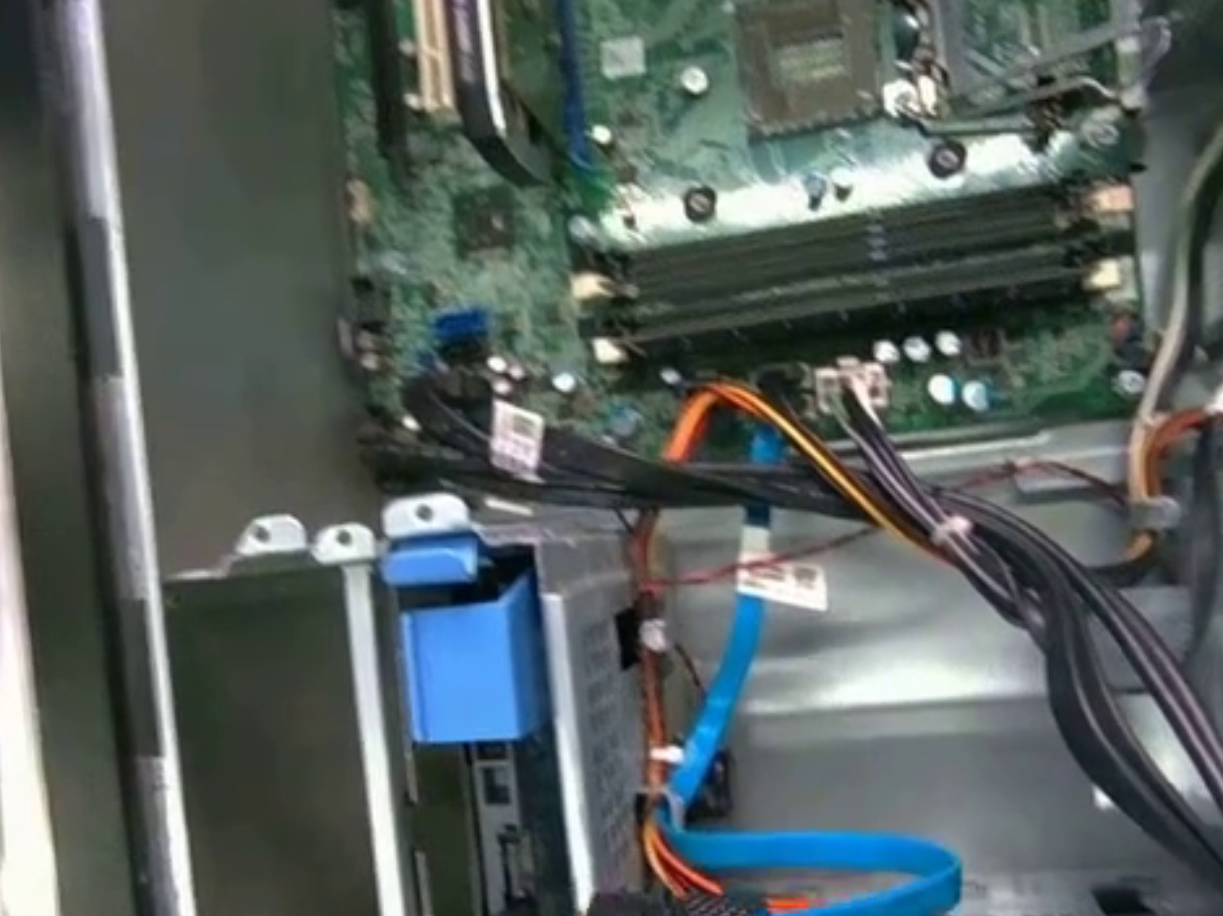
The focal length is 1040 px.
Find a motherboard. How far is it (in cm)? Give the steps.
Location: (671, 147)
Edges: (350, 177), (1130, 177)
Size in the image = 1130 - 350 = 780 px
Physical size ≈ 24.5 cm
Depth = focal length · physical size / size in the image = 1040 · 24.5 / 780 = 32.7 cm
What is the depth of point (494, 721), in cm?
20.0
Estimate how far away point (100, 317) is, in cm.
20.5
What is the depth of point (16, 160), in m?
0.20
